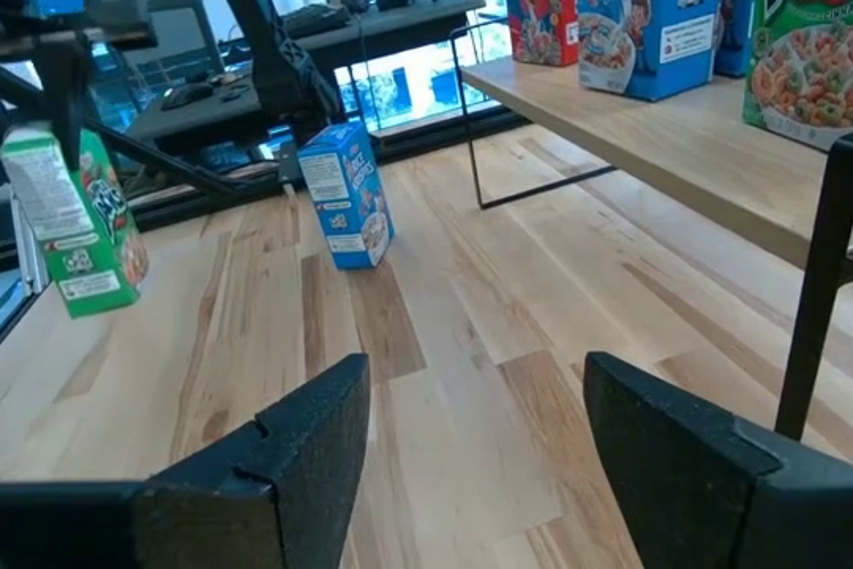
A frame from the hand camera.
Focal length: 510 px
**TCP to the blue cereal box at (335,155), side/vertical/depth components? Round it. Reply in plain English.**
0.10 m to the left, 0.00 m up and 0.36 m forward in the gripper frame.

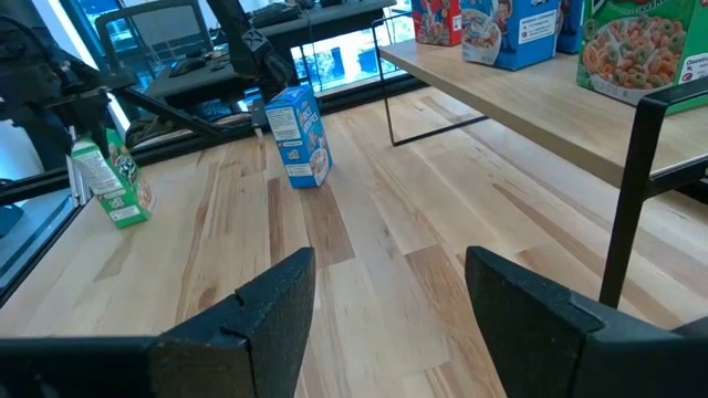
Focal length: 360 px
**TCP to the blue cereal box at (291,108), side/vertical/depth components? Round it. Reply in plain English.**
0.10 m to the left, 0.00 m up and 0.36 m forward in the gripper frame.

